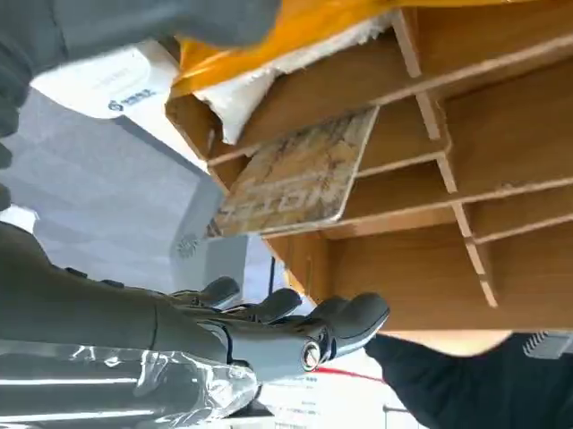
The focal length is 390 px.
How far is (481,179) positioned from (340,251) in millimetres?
122

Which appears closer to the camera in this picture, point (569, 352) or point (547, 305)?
point (547, 305)

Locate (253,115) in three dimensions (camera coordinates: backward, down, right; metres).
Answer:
(-0.173, -0.044, -0.015)

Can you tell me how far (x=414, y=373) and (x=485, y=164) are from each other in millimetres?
574

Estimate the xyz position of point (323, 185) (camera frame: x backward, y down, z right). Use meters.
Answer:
(-0.122, -0.009, 0.011)

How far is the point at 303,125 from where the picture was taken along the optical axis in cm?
15.3

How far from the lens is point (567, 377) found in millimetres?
641

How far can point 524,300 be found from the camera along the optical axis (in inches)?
7.83

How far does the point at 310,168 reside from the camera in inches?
5.27

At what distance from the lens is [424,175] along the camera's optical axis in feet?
0.572

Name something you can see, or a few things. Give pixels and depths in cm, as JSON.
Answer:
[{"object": "card", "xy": [295, 174], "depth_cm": 13.5}]

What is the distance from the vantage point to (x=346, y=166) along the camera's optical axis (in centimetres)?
12.3

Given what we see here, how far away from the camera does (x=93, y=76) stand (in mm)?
213

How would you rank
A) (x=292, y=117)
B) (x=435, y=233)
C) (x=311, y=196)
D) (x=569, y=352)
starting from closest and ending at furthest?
(x=311, y=196) < (x=292, y=117) < (x=435, y=233) < (x=569, y=352)

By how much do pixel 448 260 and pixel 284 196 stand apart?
139 millimetres

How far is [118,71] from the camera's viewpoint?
0.209 m

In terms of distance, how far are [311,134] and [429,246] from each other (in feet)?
0.397

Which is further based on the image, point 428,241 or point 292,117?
point 428,241
